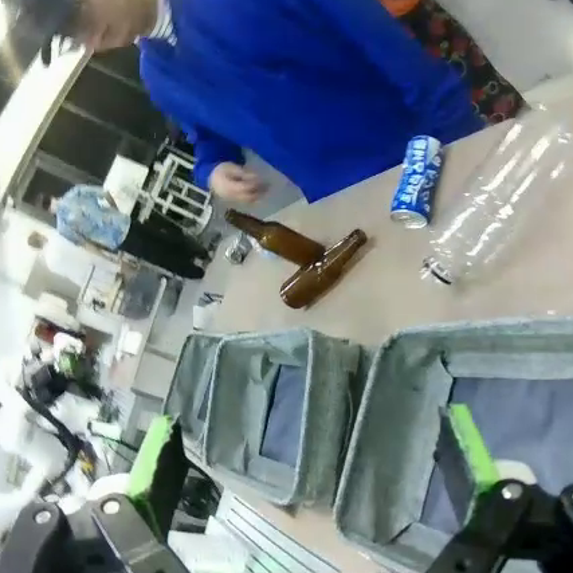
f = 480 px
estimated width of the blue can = 5.0 centimetres
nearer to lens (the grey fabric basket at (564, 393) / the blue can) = The grey fabric basket
